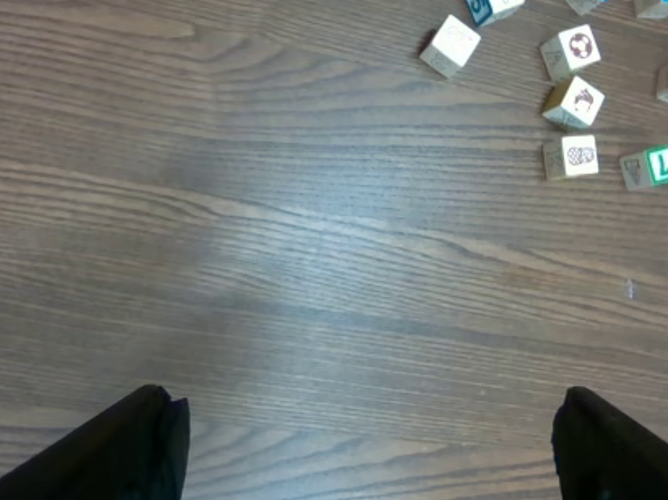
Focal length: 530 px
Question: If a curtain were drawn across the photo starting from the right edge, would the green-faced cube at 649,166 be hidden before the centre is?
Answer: Yes.

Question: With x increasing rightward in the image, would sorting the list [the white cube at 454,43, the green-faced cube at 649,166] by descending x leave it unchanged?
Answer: No.

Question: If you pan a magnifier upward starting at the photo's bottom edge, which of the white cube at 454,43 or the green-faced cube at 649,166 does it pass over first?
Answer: The green-faced cube.

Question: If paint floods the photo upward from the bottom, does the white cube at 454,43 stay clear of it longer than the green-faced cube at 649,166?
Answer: Yes.

